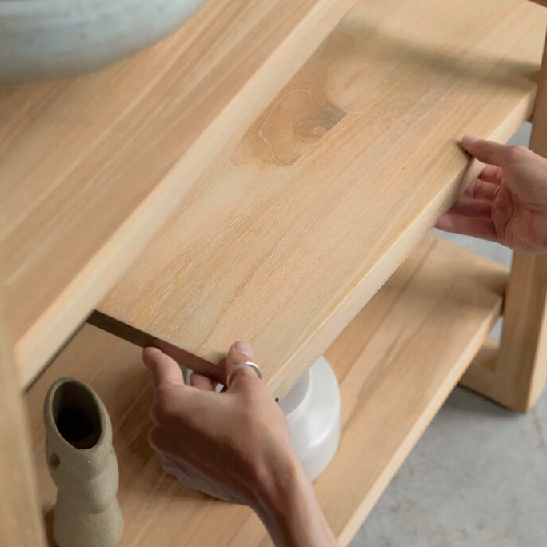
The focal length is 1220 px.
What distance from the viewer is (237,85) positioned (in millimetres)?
722

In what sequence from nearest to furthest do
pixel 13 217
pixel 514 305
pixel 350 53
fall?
pixel 13 217 → pixel 350 53 → pixel 514 305

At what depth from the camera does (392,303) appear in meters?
1.58

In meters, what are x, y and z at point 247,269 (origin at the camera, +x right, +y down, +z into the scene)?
(-0.02, 0.00, 1.06)

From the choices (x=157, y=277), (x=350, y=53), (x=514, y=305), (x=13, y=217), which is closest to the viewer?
(x=13, y=217)

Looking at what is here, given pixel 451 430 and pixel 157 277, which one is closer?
pixel 157 277

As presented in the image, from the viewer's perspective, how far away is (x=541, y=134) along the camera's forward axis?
1.31 m

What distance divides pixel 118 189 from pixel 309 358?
406 millimetres

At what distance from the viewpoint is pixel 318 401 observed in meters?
1.39

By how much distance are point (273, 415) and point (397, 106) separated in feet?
1.26

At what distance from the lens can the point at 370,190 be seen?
1112 millimetres

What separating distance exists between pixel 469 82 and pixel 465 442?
0.66 meters

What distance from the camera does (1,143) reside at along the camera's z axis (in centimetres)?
67

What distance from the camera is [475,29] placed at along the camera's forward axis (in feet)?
4.28

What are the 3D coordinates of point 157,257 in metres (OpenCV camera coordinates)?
(-0.10, -0.01, 1.06)

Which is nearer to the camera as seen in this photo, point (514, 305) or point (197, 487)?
point (197, 487)

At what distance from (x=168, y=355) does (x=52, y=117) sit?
14.8 inches

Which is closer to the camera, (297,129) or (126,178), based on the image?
(126,178)

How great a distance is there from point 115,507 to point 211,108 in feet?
1.92

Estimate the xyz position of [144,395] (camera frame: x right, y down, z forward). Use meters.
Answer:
(-0.14, 0.13, 1.35)

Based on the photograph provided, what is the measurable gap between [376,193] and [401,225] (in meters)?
0.05

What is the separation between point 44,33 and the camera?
603mm

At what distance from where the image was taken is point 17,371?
60 centimetres
